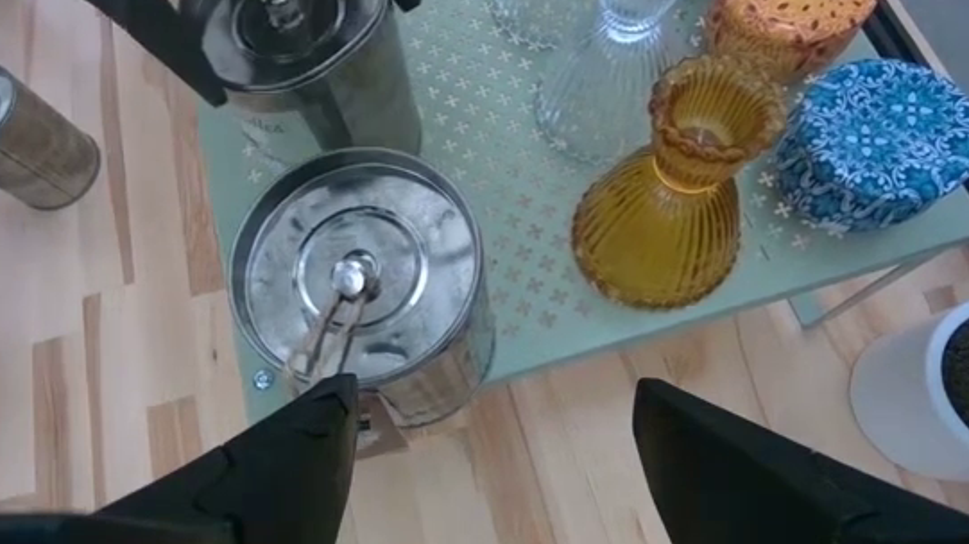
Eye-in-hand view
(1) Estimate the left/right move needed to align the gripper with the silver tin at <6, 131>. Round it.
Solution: left 31 cm
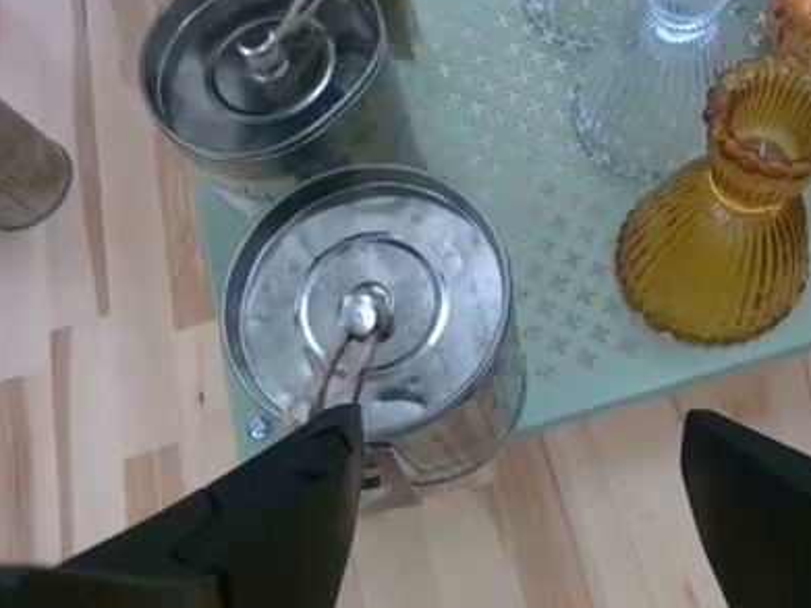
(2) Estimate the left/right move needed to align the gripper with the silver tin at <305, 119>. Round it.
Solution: left 6 cm
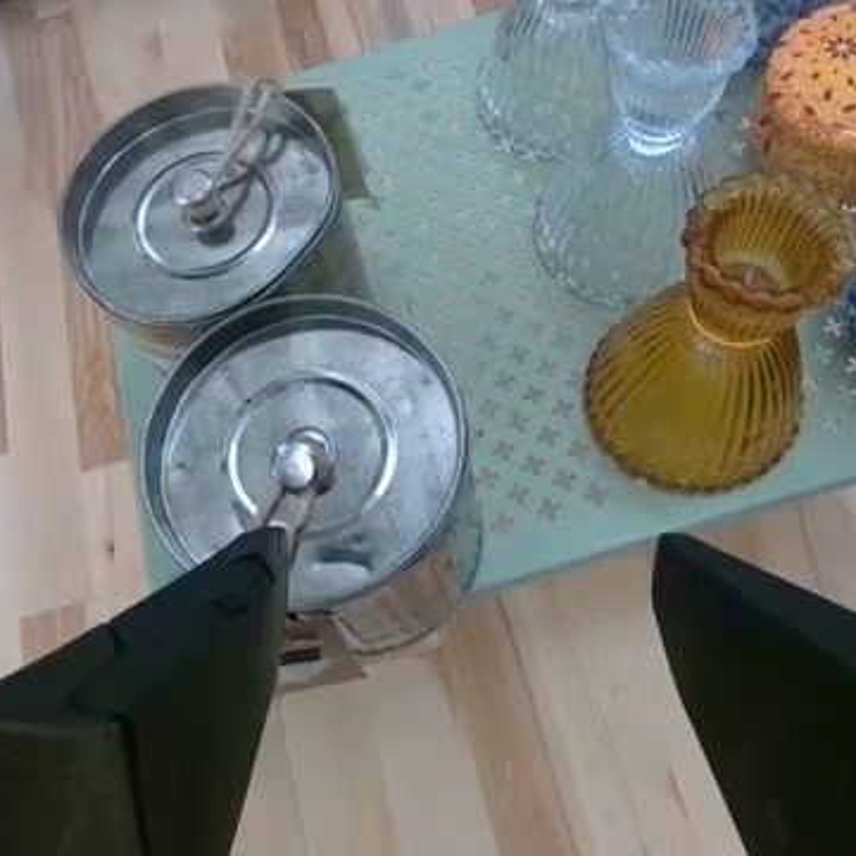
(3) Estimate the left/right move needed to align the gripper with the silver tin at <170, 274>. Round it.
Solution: left 7 cm
